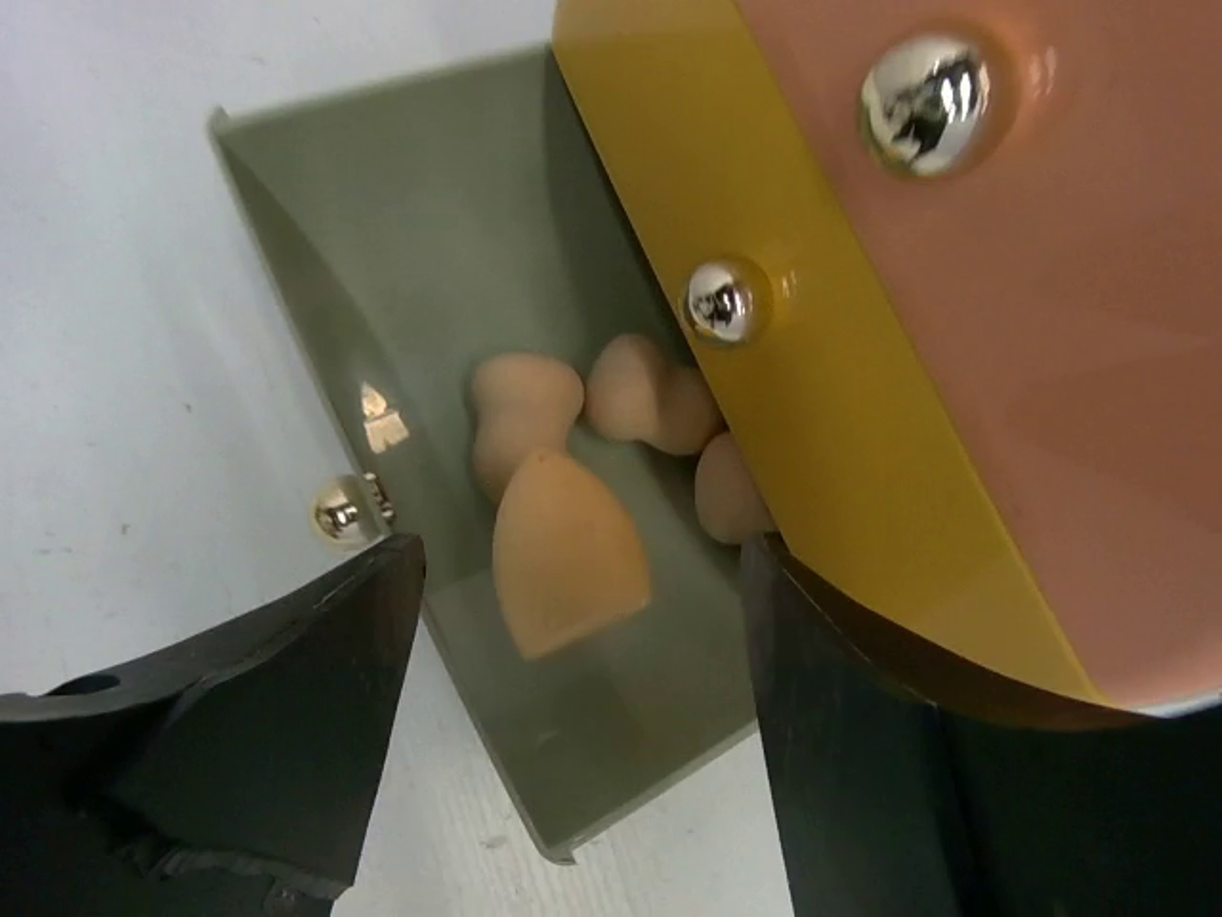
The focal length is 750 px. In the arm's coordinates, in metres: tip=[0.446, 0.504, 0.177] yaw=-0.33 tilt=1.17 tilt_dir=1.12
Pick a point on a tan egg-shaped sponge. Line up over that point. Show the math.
Tan egg-shaped sponge: at (527, 396)
Spot straight below the gripper: (488, 610)
Gap right in the picture ≈ 0.003 m
Gap up in the picture ≈ 0.065 m
Picture right, in the arm's axes = (cos(yaw), sin(yaw)) = (cos(-0.33), sin(-0.33)) = (0.946, -0.324)
Picture up, in the arm's axes = (-sin(yaw), cos(yaw)) = (0.324, 0.946)
Move = gap right × picture right + gap up × picture up = 0.003 × (0.946, -0.324) + 0.065 × (0.324, 0.946) = (0.024, 0.061) m
Goal = tip + move = (0.446, 0.504) + (0.024, 0.061) = (0.470, 0.565) m
Length of the move = √(0.024² + 0.061²) = 0.066 m
Lined up already (within 0.02 m)? 0.066 ≥ 0.02, so no
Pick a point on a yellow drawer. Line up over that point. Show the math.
Yellow drawer: at (881, 505)
Spot straight below the gripper: (488, 610)
Gap right in the picture ≈ 0.069 m
Gap up in the picture ≈ 0.014 m
Picture right, in the arm's axes = (cos(yaw), sin(yaw)) = (cos(-0.33), sin(-0.33)) = (0.946, -0.324)
Picture up, in the arm's axes = (-sin(yaw), cos(yaw)) = (0.324, 0.946)
Move = gap right × picture right + gap up × picture up = 0.069 × (0.946, -0.324) + 0.014 × (0.324, 0.946) = (0.070, -0.009) m
Goal = tip + move = (0.446, 0.504) + (0.070, -0.009) = (0.516, 0.495) m
Length of the move = √(0.070² + (-0.009)²) = 0.071 m
Lined up already (within 0.02 m)? 0.071 ≥ 0.02, so no
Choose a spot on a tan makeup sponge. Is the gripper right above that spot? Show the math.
Tan makeup sponge: at (652, 400)
Spot straight below the gripper: (488, 610)
Gap right in the picture ≈ 0.045 m
Gap up in the picture ≈ 0.068 m
Picture right, in the arm's axes = (cos(yaw), sin(yaw)) = (cos(-0.33), sin(-0.33)) = (0.946, -0.324)
Picture up, in the arm's axes = (-sin(yaw), cos(yaw)) = (0.324, 0.946)
Move = gap right × picture right + gap up × picture up = 0.045 × (0.946, -0.324) + 0.068 × (0.324, 0.946) = (0.065, 0.050) m
Goal = tip + move = (0.446, 0.504) + (0.065, 0.050) = (0.511, 0.554) m
Length of the move = √(0.065² + 0.050²) = 0.082 m
Lined up (within 0.02 m)? 0.082 ≥ 0.02, so no
